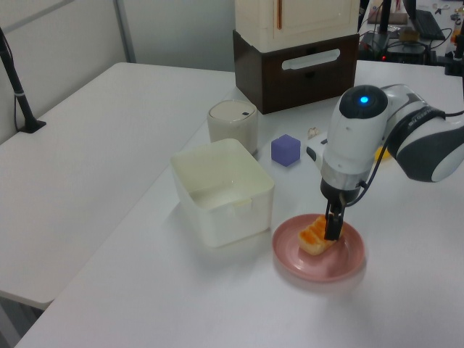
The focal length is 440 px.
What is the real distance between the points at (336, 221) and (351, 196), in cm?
5.5
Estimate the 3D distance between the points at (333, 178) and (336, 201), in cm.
7.2
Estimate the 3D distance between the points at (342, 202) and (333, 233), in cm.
7.2
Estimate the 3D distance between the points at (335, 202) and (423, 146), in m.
0.214
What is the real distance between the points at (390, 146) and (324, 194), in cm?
16.8
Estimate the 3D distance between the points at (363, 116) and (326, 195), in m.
0.218
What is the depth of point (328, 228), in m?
0.848
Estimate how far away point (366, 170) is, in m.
0.754
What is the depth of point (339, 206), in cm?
84.2
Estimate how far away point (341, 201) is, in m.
0.827
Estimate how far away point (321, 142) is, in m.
0.815
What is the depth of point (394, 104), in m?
0.694
